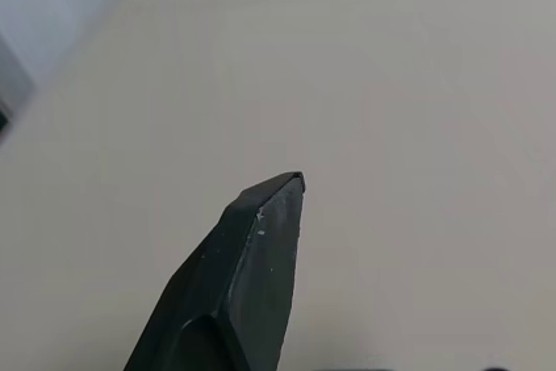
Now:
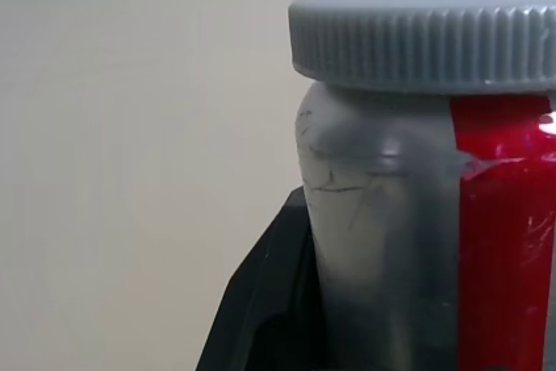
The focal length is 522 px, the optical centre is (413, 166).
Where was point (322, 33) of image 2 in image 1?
moved
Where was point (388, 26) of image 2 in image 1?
moved
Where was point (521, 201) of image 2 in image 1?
moved
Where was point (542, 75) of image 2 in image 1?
moved
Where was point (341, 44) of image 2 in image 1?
moved
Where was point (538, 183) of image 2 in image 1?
moved
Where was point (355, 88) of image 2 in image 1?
moved
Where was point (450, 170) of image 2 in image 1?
out of view
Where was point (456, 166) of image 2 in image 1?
out of view
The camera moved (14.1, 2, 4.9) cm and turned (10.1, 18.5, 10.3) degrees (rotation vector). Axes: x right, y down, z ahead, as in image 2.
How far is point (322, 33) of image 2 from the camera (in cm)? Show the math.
In image 1: it moved, so can't triangulate
Estimated depth ≈ 6.9 cm
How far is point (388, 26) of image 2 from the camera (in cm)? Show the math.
In image 1: it moved, so can't triangulate
Estimated depth ≈ 6.4 cm
